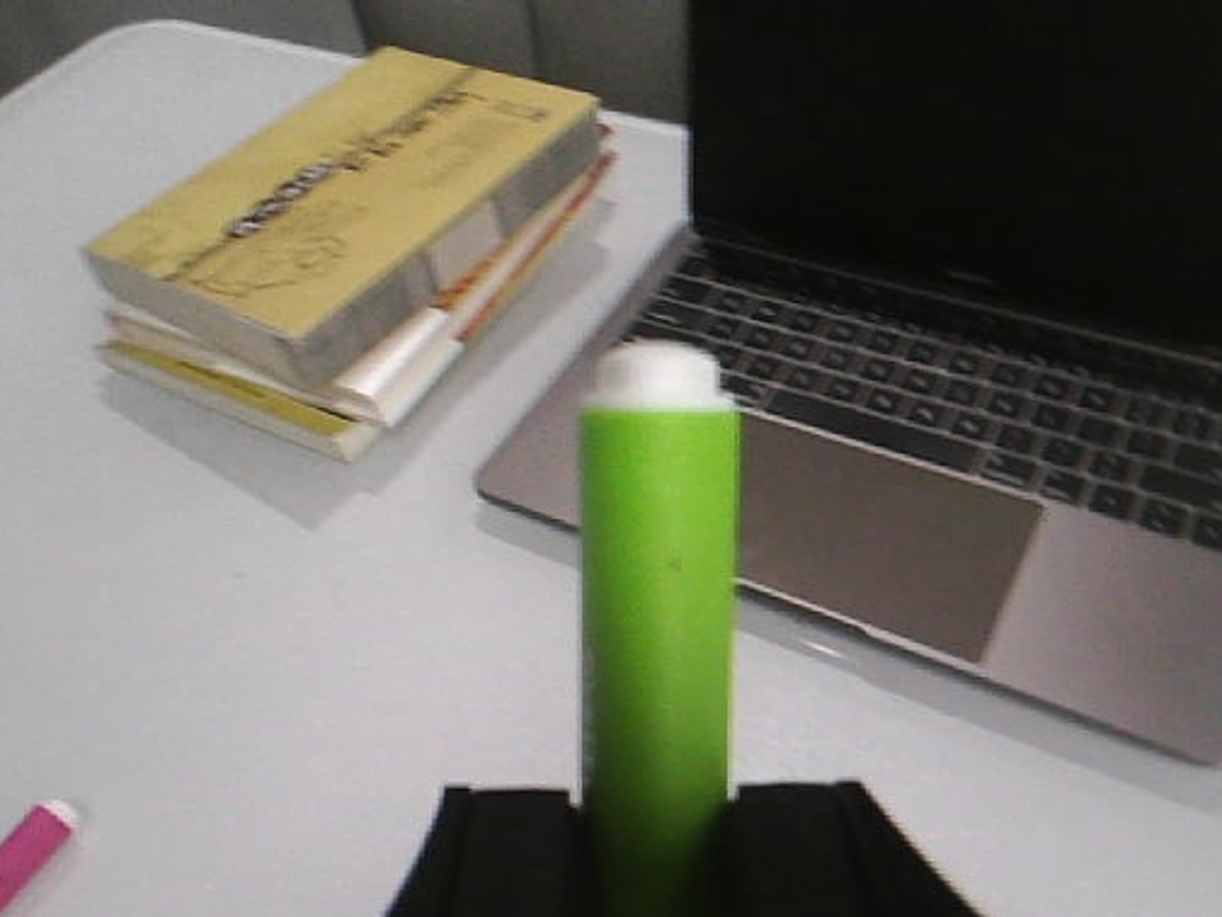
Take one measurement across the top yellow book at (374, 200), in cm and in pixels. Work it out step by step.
Physical size ≈ 21.7 cm
Edge pixels: (183, 328), (549, 85)
Size in pixels = √((549 - 183)² + (328 - 85)²) = 439 px
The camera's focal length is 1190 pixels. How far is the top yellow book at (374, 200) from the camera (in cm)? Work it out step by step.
Distance = focal length × physical size / size in pixels = 1190 × 21.7 / 439 = 58.8 cm
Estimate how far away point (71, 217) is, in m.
0.69
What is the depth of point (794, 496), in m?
0.49
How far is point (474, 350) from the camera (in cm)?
58.2
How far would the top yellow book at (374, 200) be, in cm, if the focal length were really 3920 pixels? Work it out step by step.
Distance = focal length × physical size / size in pixels = 3920 × 21.7 / 439 = 193.8 cm
